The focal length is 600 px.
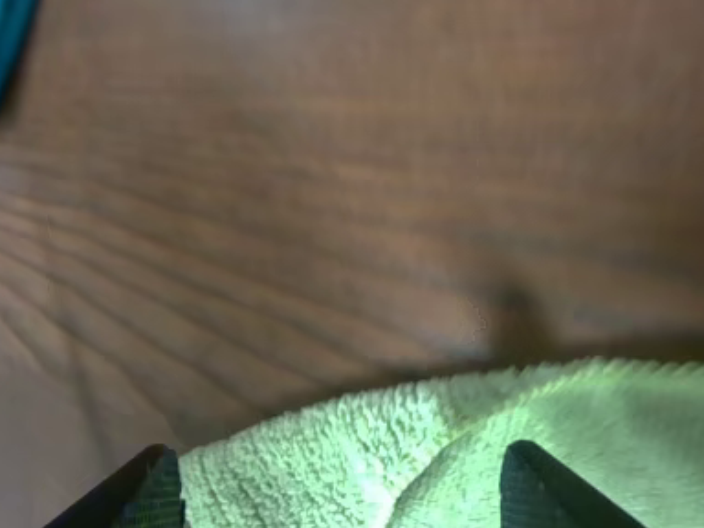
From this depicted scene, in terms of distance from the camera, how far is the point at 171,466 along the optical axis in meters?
0.092

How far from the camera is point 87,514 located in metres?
0.071

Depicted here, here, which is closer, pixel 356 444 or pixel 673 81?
pixel 673 81

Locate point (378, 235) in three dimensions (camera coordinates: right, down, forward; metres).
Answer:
(0.007, -0.007, 0.151)

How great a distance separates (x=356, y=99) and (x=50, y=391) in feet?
0.568

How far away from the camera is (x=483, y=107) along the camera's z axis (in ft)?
0.452

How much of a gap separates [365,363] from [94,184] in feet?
0.469

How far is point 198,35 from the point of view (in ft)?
0.658

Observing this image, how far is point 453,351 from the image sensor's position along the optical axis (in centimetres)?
13.6

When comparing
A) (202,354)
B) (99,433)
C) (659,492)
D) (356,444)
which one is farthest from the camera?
(99,433)

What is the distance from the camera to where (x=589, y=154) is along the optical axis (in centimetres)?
12.3

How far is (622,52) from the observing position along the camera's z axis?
0.121 meters

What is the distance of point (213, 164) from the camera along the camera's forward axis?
0.190m

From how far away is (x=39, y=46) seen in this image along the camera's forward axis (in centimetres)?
26.7

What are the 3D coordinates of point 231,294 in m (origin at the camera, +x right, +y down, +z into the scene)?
(-0.037, 0.009, 0.179)

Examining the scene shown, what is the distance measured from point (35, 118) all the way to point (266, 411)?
18.6 centimetres

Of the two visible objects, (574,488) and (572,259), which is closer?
(574,488)

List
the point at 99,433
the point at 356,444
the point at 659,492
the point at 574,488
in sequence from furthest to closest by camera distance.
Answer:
1. the point at 99,433
2. the point at 356,444
3. the point at 659,492
4. the point at 574,488

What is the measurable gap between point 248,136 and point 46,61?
0.141 meters

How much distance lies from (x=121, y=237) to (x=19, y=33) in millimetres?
134

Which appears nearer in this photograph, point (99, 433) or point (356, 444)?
point (356, 444)

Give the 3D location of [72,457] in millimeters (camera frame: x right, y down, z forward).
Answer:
(-107, 74, 222)

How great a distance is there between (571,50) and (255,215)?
0.095m
